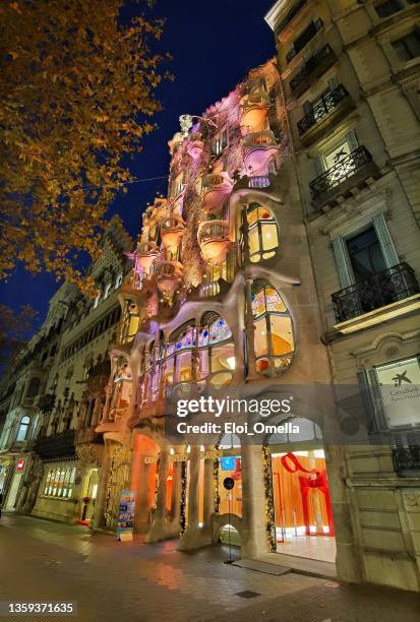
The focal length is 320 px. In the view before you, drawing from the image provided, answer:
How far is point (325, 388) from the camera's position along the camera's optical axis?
982cm

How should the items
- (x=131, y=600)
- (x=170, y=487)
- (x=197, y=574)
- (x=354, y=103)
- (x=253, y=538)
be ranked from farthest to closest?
1. (x=170, y=487)
2. (x=354, y=103)
3. (x=253, y=538)
4. (x=197, y=574)
5. (x=131, y=600)

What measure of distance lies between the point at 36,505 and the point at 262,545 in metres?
27.5

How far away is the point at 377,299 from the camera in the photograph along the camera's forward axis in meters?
9.12

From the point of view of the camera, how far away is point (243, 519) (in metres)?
10.6

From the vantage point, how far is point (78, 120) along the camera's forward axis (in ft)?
26.7

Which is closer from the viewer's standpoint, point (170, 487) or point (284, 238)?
point (284, 238)

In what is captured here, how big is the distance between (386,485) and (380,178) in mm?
8995

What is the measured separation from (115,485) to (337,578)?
14245 millimetres

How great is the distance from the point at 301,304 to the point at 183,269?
10796 mm

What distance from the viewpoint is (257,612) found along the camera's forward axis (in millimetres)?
5961

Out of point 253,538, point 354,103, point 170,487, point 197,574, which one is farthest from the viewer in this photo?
point 170,487

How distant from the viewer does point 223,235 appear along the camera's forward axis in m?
16.6

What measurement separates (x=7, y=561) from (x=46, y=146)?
11746 mm

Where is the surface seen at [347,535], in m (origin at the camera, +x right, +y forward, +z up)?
(3.54, 8.26, -5.79)

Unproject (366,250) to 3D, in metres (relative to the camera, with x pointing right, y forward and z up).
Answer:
(5.12, 10.47, 1.98)

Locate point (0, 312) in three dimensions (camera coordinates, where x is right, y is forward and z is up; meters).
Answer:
(-9.43, 14.41, -0.07)

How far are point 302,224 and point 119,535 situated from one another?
15.6 metres

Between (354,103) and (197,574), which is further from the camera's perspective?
(354,103)

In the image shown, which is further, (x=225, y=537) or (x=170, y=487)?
(x=170, y=487)

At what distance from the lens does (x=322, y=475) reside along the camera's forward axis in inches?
504

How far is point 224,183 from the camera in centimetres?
1841

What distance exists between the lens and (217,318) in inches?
603
